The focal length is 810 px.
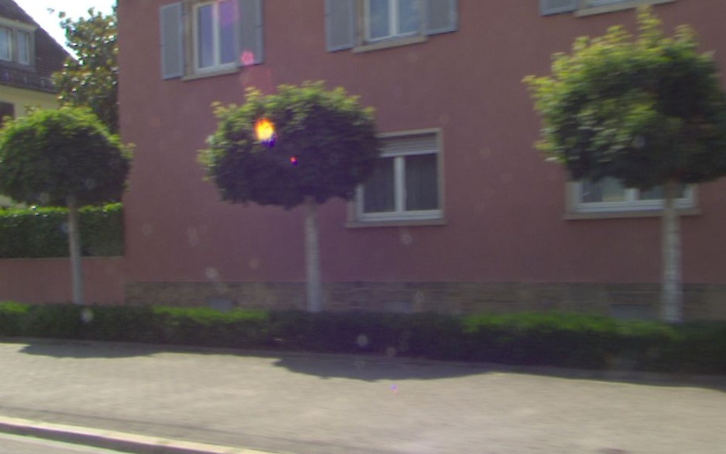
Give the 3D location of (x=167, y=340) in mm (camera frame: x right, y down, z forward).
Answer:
(-2853, 1581, 11588)

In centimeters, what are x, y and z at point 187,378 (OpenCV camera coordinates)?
(-202, 168, 916)

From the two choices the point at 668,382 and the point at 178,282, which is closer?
the point at 668,382

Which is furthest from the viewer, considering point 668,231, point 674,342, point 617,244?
point 617,244

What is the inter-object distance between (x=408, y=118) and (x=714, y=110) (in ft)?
17.4

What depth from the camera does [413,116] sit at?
13.5 m

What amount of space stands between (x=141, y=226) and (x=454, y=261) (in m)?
6.91

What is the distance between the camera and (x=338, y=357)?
33.5ft

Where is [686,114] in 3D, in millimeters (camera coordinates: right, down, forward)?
(3590, -1199, 9193)

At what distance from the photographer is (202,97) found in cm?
1565

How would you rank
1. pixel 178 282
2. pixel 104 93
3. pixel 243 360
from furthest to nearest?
pixel 104 93 > pixel 178 282 > pixel 243 360

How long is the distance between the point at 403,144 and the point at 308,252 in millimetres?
3013

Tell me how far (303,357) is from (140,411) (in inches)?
127

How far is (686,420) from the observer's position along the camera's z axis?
677 centimetres

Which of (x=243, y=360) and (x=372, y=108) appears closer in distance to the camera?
(x=243, y=360)

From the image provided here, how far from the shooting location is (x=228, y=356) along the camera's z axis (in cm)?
1068

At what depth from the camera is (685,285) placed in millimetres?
11442

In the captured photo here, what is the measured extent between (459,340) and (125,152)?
7.45 m

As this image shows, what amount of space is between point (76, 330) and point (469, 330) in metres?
6.52

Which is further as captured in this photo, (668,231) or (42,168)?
(42,168)

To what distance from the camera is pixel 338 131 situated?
36.0ft

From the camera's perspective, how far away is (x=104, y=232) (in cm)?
1672

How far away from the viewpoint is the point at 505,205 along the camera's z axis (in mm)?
12740
